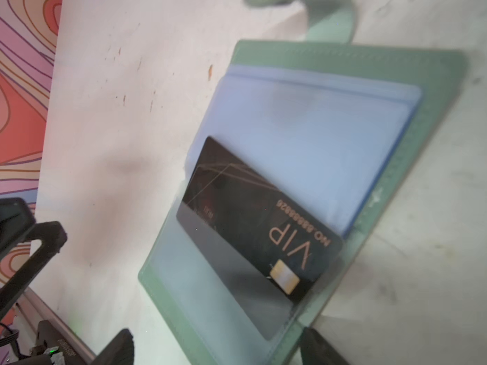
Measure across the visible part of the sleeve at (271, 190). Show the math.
Actual size: about 16.4 cm
Endpoints: (177, 341), (362, 46)
Size in pixels = sqrt((362 - 177)^2 + (341 - 46)^2) = 348 px
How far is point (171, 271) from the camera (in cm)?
14.7
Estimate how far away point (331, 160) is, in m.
0.091
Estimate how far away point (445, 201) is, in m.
0.073
